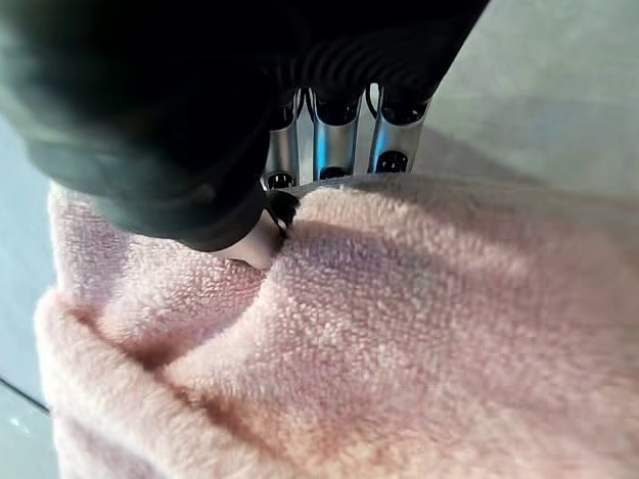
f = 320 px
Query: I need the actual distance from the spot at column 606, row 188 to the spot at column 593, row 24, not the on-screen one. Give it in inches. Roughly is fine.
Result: 3 in.
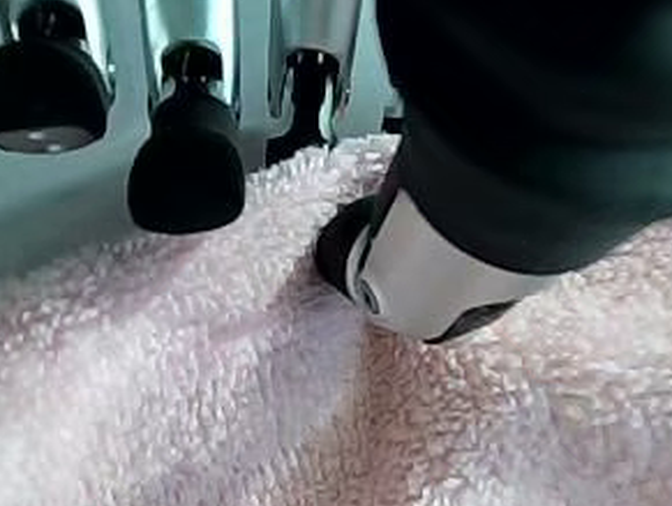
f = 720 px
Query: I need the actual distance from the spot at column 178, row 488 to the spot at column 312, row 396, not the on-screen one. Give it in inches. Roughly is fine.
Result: 1 in.
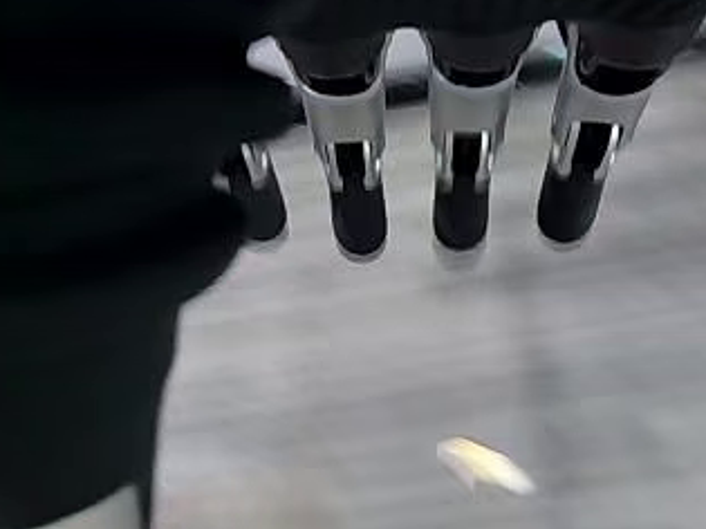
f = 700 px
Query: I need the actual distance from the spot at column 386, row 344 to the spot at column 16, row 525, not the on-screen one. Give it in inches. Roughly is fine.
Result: 26 in.
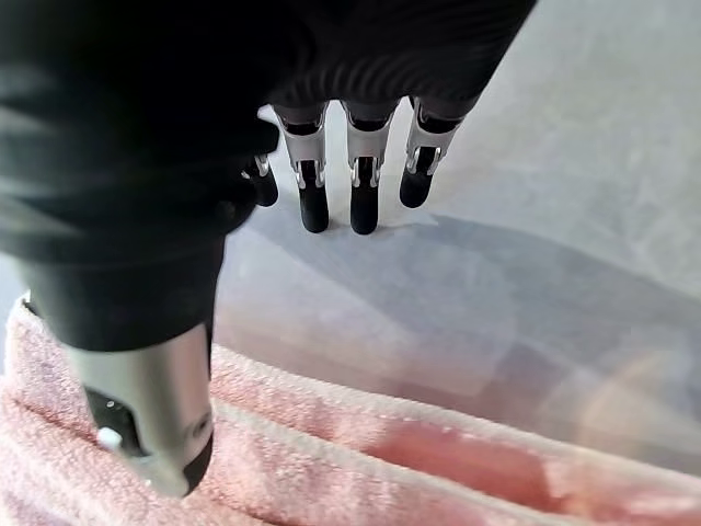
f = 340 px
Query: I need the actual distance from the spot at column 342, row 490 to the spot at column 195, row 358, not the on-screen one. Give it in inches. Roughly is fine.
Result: 5 in.
